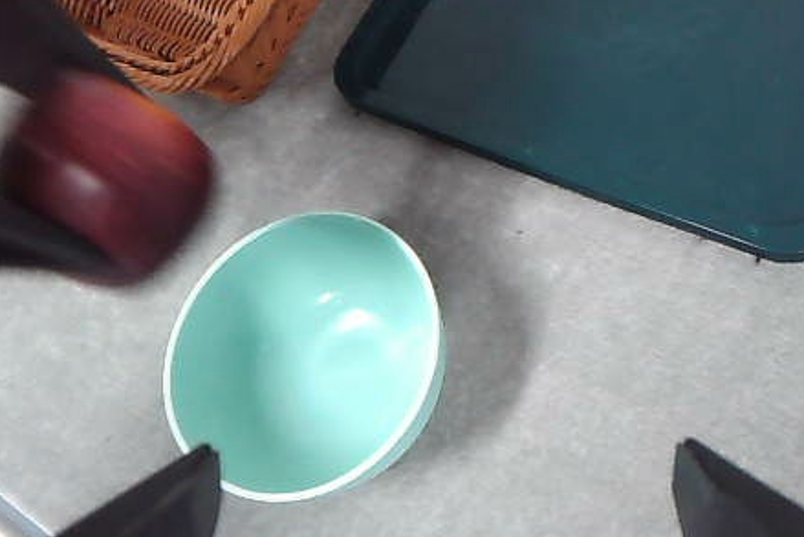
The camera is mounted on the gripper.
Input: Gripper's leading side when heading for the plum, camera view: right or left?
Output: left
Input: If this image were projected onto a see-through screen, is the dark flat tray at (654, 55) on the right or left for viewers behind the screen?
Output: left
Input: Which edge of the photo, right or left, is the plum nearer to?
Output: left
